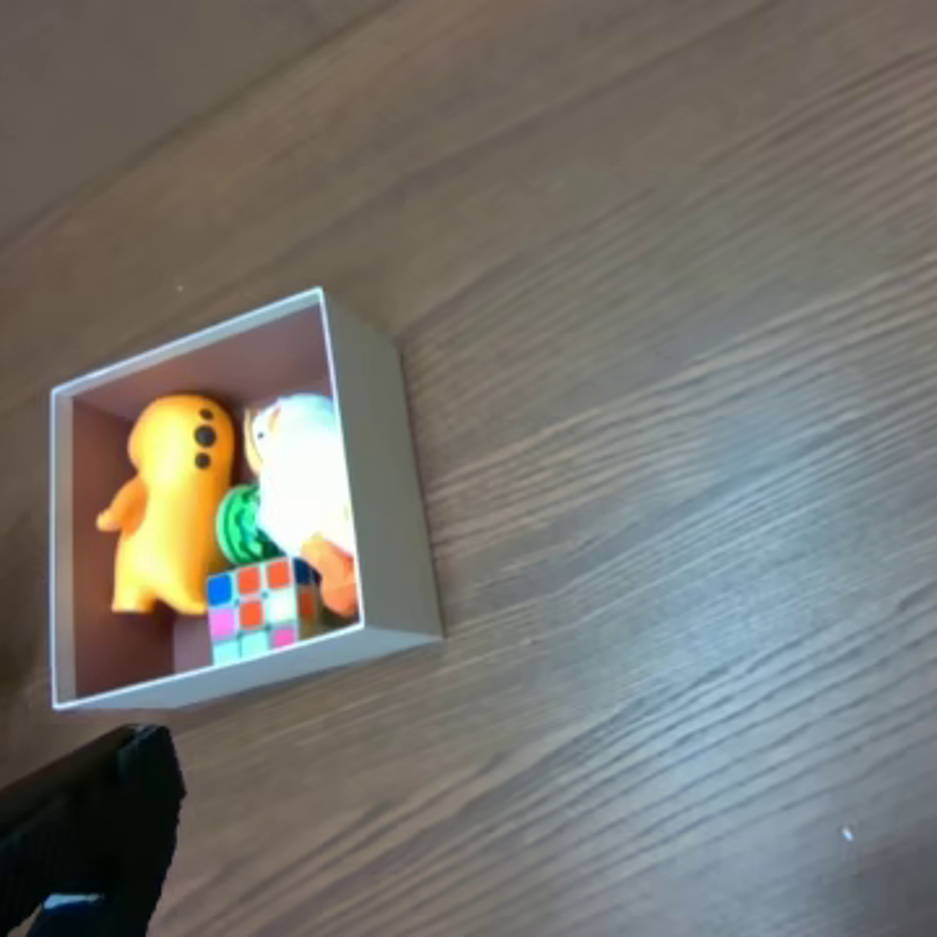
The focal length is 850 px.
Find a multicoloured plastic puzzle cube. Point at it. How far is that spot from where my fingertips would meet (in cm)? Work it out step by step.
Where the fingertips would meet: at (563, 775), depth ≈ 9.5 cm
Multicoloured plastic puzzle cube: at (264, 597), depth ≈ 46.5 cm
Forward = object depth - fingertip depth = 46.5 - 9.5 = 37.0 cm
Right of the fingertips ≈ -16.6 cm
Down from the fingertips ≈ 3.8 cm
Straight-line distance = sqrt(forward^2 + right^2 + down^2) = sqrt(37.0^2 + (-16.6)^2 + 3.8^2) = 40.7 cm
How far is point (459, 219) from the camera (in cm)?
56.3
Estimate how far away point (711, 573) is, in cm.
45.3
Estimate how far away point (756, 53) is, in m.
0.53
